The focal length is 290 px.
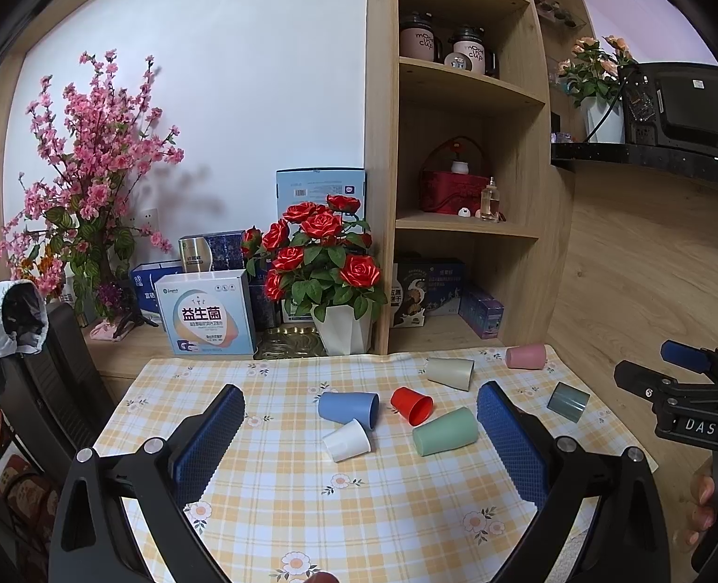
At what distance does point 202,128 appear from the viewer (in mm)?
761

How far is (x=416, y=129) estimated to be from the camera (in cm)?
82.2

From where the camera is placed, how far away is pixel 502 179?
775mm

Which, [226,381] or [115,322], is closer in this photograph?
[226,381]

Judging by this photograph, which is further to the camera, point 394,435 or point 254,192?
point 254,192

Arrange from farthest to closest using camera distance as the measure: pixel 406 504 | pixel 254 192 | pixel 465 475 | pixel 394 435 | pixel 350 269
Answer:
pixel 254 192
pixel 350 269
pixel 394 435
pixel 465 475
pixel 406 504

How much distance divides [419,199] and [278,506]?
0.868 meters

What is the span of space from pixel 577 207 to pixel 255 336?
3.275 ft

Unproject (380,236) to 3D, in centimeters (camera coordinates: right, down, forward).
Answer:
(5.0, -12.4, 65.0)

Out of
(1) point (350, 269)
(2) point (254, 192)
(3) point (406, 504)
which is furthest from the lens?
(2) point (254, 192)

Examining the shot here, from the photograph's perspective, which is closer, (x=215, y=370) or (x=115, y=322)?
(x=215, y=370)

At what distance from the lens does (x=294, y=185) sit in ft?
2.644

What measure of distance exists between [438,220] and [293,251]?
334mm

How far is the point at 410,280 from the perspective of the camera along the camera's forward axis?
0.870 metres

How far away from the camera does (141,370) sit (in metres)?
0.643

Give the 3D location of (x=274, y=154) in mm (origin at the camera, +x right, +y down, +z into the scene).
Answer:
(-272, -447, 833)

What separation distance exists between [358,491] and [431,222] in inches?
21.21

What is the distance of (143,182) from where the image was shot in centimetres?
78.7

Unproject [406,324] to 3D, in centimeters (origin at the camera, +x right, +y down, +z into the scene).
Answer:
(15.4, 10.7, 92.4)

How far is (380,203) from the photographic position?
2.112ft

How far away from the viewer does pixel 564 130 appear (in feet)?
2.694

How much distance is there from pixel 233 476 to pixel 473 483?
0.398m

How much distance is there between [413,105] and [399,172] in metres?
0.241
